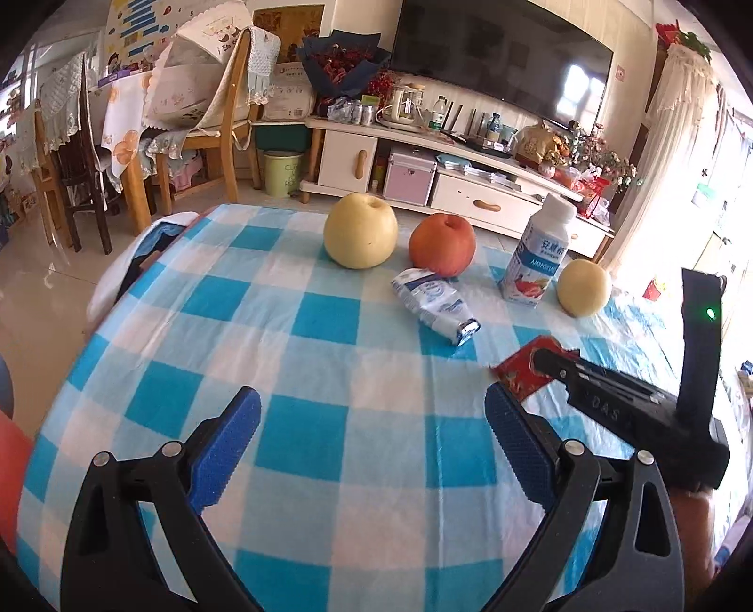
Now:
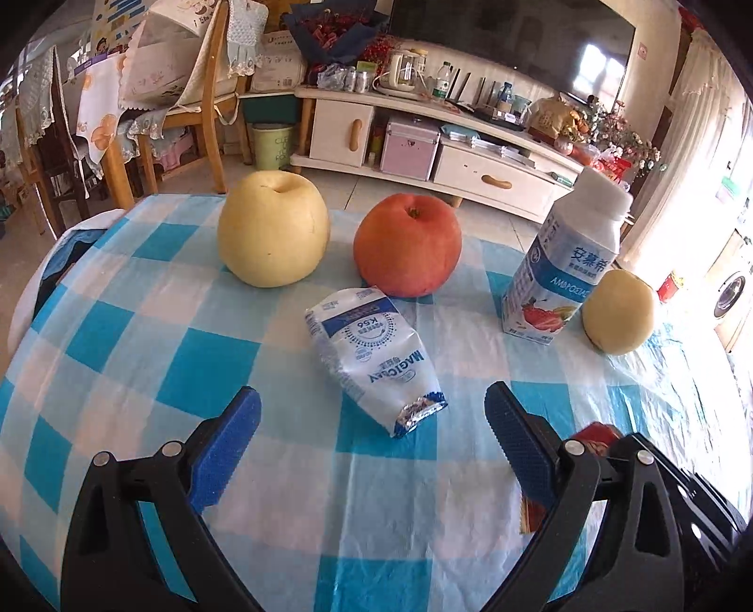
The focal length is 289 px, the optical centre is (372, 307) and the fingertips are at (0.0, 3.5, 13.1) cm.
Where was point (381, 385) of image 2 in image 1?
[444, 314]
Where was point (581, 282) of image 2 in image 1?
[550, 262]
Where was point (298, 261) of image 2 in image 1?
[383, 251]
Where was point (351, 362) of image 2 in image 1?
[426, 303]
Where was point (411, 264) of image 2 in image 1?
[446, 256]
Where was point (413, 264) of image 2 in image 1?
[447, 256]
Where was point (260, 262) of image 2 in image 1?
[362, 249]
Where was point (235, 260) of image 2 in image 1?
[342, 248]
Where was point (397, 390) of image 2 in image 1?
[453, 316]
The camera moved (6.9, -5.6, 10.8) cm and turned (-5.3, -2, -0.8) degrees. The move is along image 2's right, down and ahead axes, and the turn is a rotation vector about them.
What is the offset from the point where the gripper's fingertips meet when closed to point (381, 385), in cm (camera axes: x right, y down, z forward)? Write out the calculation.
In image 1: (444, 314)
Lens distortion: small
Without the rotation = (444, 314) rotated by (5.3, 2, 0.8) degrees = (455, 288)
Shift in y = 288 - 385 = -97 px
Pixels from centre = 288 - 307 = -19 px
Depth = (focal length × move down - pixels from centre × move ahead) / shift = (289 × (-5.6) - (-19) × 10.8) / (-97) = (-1618.4 - (-205.2)) / (-97) = -1413.2 / (-97) = 14.6 cm
Right of the camera = (x - centre x) × depth / focal length = (381 - 372) × 14.6 / 289 = 0.5 cm
Down from the camera = (y - centre y) × depth / focal length = (385 - 307) × 14.6 / 289 = 3.9 cm
Offset = (right, down, depth) - fingertips = (0.5, 3.9, 14.6) - (0.0, 3.5, 13.1) = (0.5, 0.4, 1.5) cm
Between the fingers? maybe
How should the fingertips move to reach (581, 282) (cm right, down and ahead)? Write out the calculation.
In image 1: (550, 262)
Lens distortion: too large to triangulate
Estimated depth ≈ 15.5 cm
Right of the camera ≈ 14.0 cm
Down from the camera ≈ -1.6 cm
Offset = (right, down, depth) - fingertips = (14.0, -1.6, 15.5) - (0.0, 3.5, 13.1) = (14.0, -5.1, 2.4) cm
Between the fingers? no
